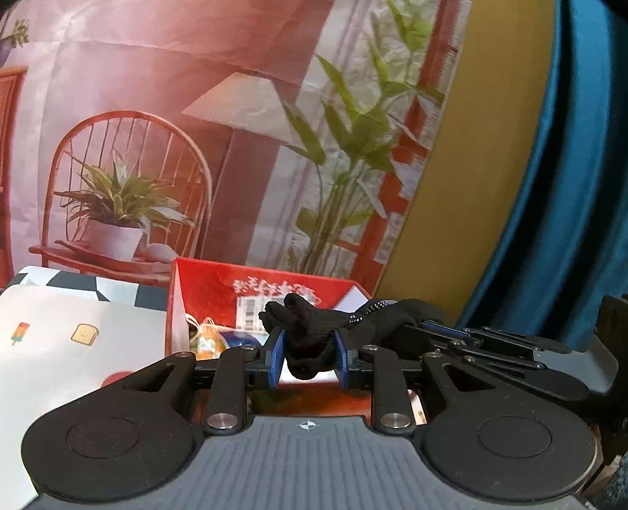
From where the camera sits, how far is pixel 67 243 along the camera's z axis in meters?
0.530

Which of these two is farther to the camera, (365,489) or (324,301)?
(324,301)

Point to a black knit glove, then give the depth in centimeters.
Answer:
[311, 337], 14.5 centimeters

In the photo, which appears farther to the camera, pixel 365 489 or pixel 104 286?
pixel 104 286

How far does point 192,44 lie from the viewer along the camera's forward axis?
44.1 cm

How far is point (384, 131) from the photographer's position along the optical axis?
0.666 m

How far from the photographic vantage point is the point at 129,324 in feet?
1.321

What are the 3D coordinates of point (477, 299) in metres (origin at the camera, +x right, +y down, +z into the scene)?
(0.498, 0.103, 0.764)

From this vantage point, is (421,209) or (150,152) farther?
(421,209)

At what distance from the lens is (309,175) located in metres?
0.665

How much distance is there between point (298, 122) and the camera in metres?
0.598

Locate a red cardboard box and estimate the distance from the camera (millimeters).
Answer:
(220, 282), 424 millimeters

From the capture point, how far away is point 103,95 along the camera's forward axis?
1.384 feet

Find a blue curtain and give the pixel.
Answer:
(568, 157)

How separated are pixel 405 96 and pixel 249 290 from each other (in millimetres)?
610

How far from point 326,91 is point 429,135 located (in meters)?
0.319

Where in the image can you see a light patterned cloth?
(59, 337)

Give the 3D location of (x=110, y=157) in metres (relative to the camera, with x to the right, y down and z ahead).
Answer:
(-0.426, -0.229, 0.492)

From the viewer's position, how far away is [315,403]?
0.872 feet

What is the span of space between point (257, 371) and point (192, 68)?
2.020 ft

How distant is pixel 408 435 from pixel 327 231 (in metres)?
0.700
